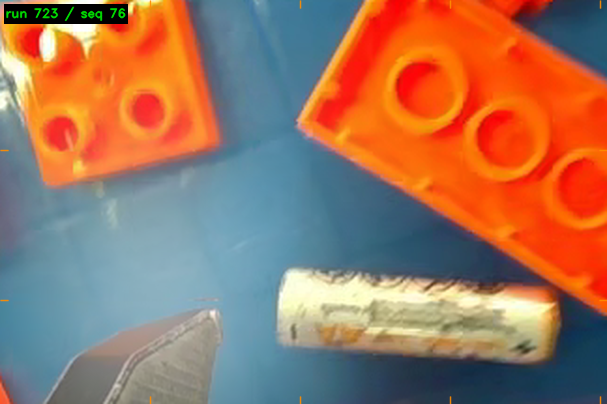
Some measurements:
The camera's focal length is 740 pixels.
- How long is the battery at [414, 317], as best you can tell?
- 4.8 centimeters
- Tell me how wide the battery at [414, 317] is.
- 1.3 centimeters
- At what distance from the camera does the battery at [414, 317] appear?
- 12.6 centimeters
